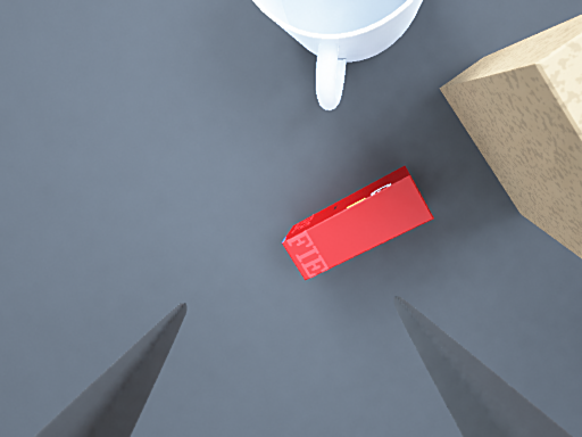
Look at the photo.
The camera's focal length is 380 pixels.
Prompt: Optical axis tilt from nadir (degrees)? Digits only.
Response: 20

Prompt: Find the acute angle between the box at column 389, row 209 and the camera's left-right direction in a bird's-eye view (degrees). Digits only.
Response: 32

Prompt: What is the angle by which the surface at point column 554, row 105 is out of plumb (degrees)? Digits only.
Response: 1

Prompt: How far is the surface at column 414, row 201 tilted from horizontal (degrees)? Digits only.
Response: 0

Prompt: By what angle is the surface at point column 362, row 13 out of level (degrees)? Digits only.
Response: 0

